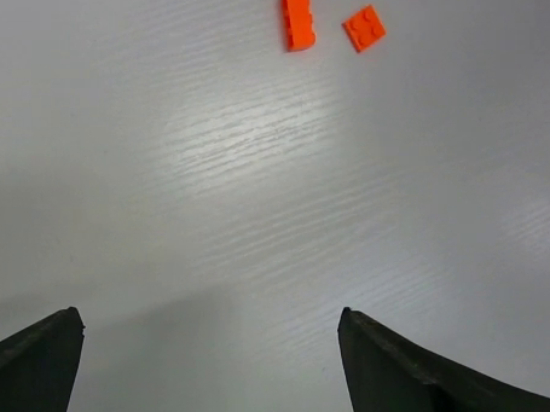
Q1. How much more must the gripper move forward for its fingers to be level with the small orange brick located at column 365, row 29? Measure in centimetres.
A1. Approximately 14.6 cm.

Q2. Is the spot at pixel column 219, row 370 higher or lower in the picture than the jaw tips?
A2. The spot at pixel column 219, row 370 is lower in the picture.

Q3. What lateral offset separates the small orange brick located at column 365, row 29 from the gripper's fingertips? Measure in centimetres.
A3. My estimate is 7.3 cm to the right.

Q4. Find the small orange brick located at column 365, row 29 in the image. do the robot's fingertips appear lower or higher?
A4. The robot's fingertips are lower in the image.

